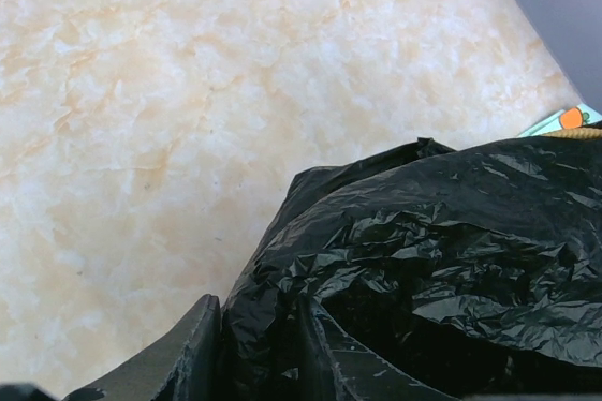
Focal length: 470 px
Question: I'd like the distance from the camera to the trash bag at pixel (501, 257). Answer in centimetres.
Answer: 15.4 cm.

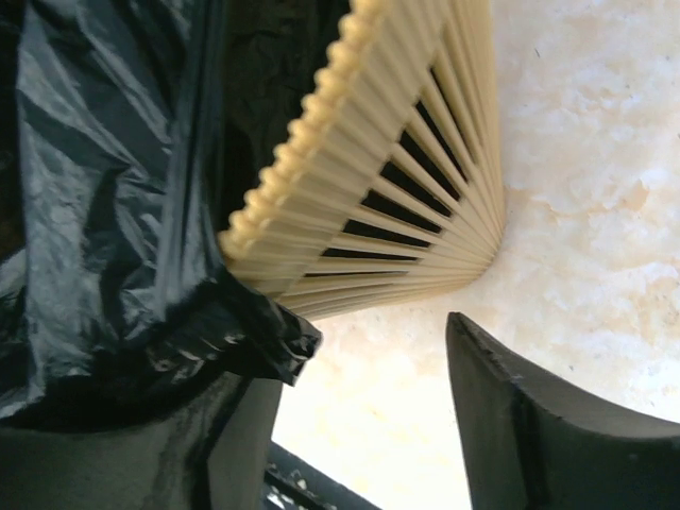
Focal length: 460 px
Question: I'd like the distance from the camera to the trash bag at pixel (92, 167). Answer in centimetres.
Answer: 8.3 cm.

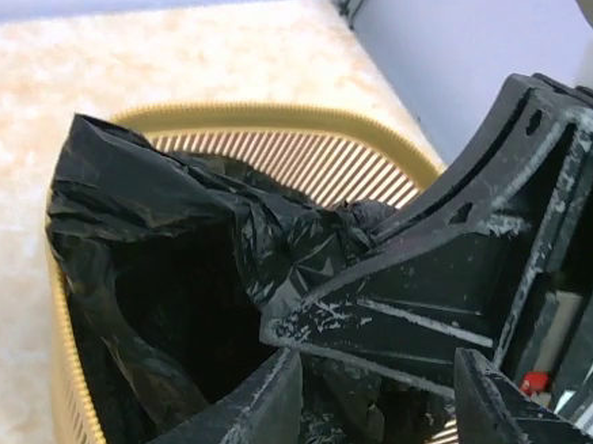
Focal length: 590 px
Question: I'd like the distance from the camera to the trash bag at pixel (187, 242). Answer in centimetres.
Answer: 20.6 cm.

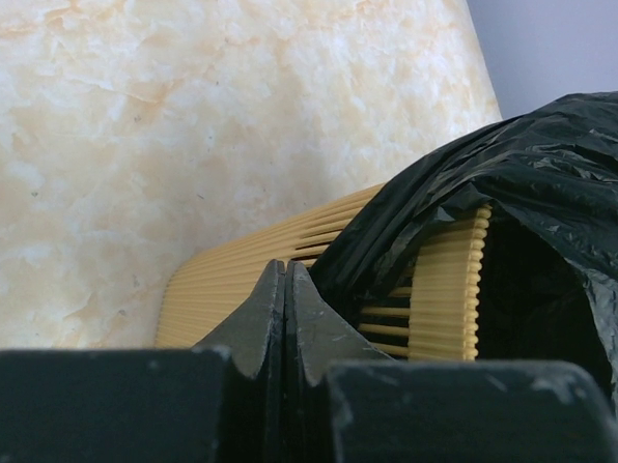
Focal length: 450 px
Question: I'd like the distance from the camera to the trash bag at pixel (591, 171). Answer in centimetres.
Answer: 11.4 cm.

